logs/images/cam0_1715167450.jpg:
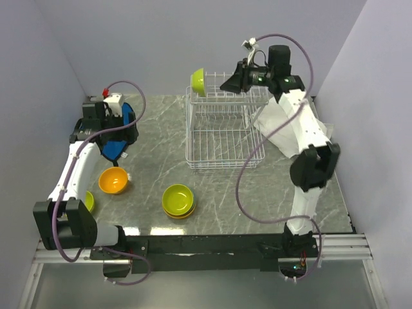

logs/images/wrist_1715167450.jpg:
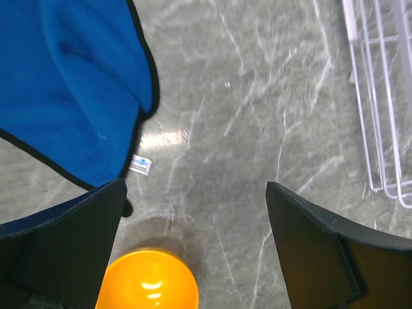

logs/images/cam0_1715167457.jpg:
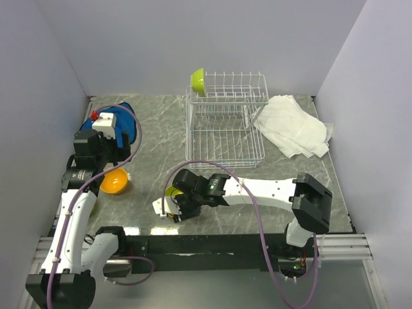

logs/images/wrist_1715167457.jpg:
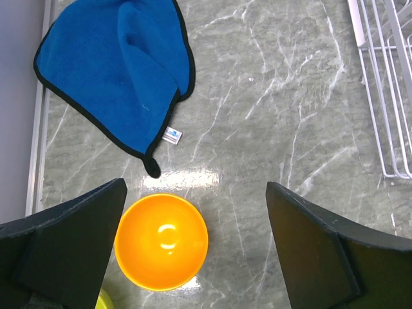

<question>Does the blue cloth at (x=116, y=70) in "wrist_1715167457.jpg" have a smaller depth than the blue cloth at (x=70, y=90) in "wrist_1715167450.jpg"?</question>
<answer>no</answer>
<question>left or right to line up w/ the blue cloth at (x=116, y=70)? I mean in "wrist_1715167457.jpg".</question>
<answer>left</answer>
